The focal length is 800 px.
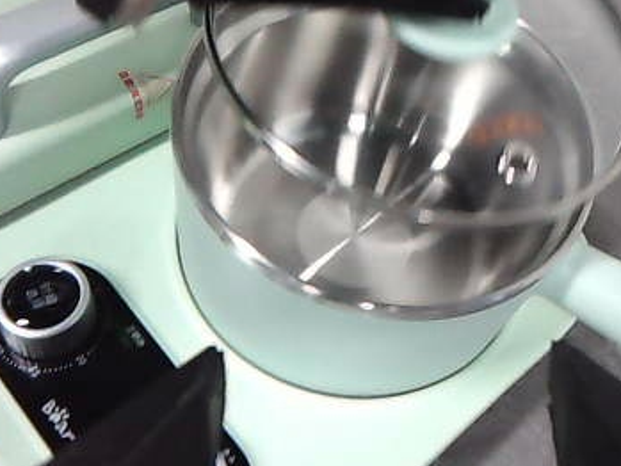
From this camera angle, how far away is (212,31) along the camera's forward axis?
27.3 cm

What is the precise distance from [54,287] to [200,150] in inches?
3.20

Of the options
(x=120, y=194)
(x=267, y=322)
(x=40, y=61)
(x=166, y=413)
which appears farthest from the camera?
(x=120, y=194)

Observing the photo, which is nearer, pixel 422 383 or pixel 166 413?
pixel 166 413

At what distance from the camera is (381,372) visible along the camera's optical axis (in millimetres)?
302

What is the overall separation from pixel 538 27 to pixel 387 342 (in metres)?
0.136

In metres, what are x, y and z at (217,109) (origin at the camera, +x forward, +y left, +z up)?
(0.290, 0.033, 0.045)

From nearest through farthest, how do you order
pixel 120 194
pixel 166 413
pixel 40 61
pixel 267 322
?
pixel 166 413 → pixel 267 322 → pixel 40 61 → pixel 120 194

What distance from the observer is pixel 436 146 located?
31.6 centimetres

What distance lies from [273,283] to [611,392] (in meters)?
0.170

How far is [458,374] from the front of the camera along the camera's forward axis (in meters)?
0.332

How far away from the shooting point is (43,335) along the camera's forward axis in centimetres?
30.1

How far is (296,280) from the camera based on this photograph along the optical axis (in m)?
0.255

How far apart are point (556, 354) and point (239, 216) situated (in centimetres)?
16.0

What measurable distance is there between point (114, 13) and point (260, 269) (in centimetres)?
8.9

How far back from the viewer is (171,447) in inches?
3.98

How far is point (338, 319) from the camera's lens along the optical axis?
0.869 ft

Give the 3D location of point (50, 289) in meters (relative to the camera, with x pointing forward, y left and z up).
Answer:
(0.310, 0.095, -0.020)

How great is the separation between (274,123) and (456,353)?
0.369ft

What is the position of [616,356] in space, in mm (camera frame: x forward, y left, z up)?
(407, -157, -64)

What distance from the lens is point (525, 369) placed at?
0.339m

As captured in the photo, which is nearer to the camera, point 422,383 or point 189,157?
point 189,157

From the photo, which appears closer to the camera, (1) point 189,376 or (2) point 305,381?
(1) point 189,376
